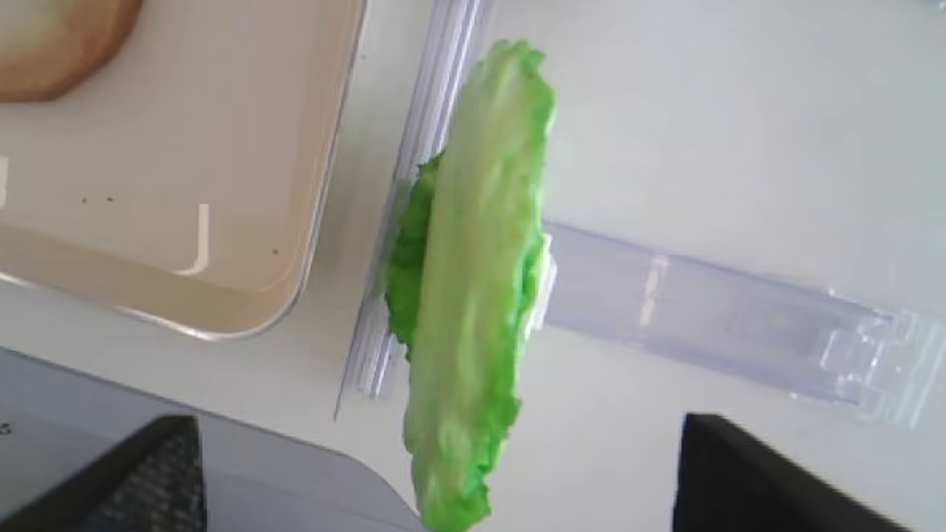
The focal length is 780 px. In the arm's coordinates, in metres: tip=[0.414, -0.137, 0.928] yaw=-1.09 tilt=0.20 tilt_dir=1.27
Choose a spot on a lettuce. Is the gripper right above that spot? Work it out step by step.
Lettuce: pixel (465, 258)
Going straight down, the gripper lands at: (458, 401)
Gap right in the picture ≈ 0.000 m
Gap up in the picture ≈ 0.025 m
Picture right, in the arm's axes = (cos(yaw), sin(yaw)) = (cos(-1.09), sin(-1.09)) = (0.462, -0.887)
Picture up, in the arm's axes = (-sin(yaw), cos(yaw)) = (0.887, 0.462)
Move = gap right · picture right + gap up · picture up = 0.000 · (0.462, -0.887) + 0.025 · (0.887, 0.462) = (0.022, 0.012) m
Target = tip + move = (0.414, -0.137) + (0.022, 0.012) = (0.436, -0.125) m
Distance to move = √(0.022² + 0.012²) = 0.025 m
Lined up (within 0.02 m)? 0.025 ≥ 0.02, so no
